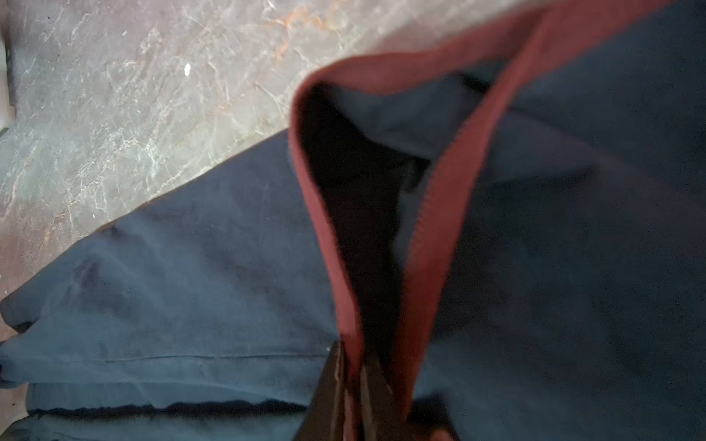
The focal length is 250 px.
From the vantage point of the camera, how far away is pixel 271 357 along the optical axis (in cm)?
12.9

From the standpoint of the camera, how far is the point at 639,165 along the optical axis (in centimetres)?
8.0

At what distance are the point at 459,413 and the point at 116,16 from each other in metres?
0.381

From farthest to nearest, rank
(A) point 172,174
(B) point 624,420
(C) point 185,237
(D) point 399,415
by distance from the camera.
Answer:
(A) point 172,174 → (C) point 185,237 → (B) point 624,420 → (D) point 399,415

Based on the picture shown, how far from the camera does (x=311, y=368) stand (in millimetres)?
124

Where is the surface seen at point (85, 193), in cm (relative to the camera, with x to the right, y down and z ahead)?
(-26.3, -2.0, 24.6)

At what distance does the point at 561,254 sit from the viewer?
9.0 cm

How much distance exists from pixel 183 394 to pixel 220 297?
72mm

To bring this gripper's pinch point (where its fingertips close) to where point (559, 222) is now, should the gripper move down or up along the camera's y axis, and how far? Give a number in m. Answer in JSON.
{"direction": "up", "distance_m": 0.048}

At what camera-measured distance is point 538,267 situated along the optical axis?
0.094 m

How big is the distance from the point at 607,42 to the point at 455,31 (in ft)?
0.176

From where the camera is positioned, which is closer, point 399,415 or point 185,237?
point 399,415

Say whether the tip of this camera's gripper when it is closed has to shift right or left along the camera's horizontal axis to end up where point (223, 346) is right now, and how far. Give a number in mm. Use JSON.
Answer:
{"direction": "left", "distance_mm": 68}

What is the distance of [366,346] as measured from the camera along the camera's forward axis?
0.289ft

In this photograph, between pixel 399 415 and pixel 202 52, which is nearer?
pixel 399 415

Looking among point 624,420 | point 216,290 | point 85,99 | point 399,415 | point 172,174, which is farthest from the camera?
point 85,99

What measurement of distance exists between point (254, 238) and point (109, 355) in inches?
5.96

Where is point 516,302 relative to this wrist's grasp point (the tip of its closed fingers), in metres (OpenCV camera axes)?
(0.066, -0.019, 0.001)

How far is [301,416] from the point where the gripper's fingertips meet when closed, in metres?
0.069

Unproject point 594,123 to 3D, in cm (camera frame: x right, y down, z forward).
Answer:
(8.4, -2.9, 8.4)

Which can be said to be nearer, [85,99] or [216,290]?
[216,290]

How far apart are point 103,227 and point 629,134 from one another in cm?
35.0

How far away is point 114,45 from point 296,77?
215mm

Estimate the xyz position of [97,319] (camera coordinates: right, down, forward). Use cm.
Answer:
(-19.6, 7.7, 19.3)

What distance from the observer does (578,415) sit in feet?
0.283

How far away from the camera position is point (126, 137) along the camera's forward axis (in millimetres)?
218

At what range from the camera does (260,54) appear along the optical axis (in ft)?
0.518
